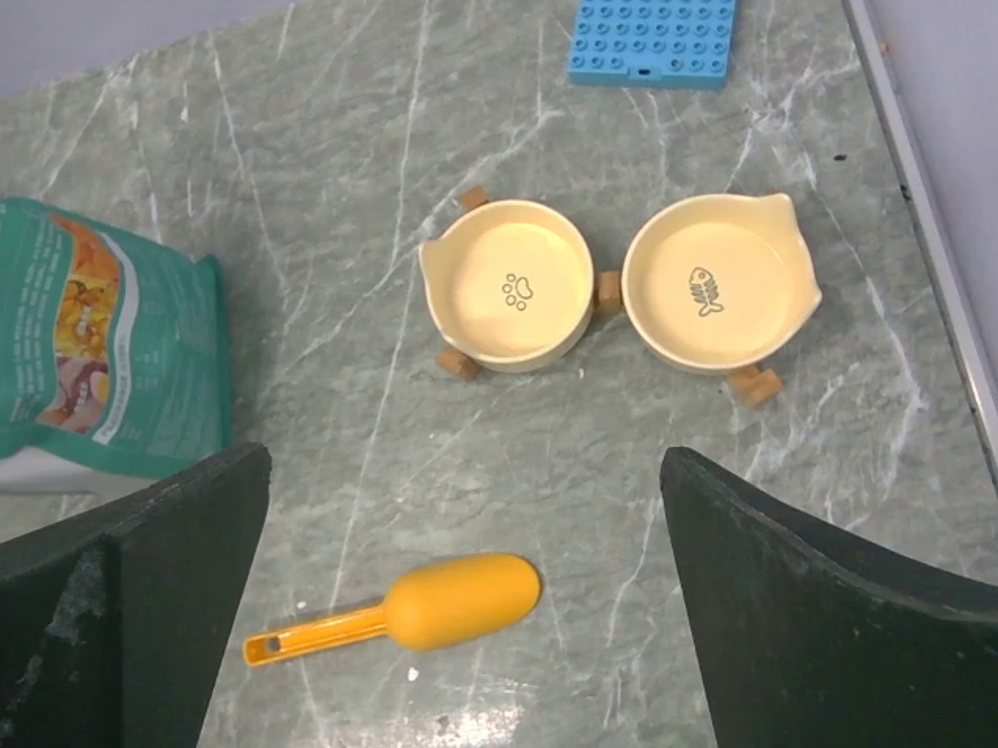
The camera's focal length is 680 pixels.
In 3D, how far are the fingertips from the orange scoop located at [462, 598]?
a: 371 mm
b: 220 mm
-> a
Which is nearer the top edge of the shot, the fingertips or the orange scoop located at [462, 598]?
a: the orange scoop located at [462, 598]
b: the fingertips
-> b
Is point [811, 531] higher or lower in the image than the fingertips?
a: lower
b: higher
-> a
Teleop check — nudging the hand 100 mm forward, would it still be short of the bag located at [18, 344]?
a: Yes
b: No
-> a
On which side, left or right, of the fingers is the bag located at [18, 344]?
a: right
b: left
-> b
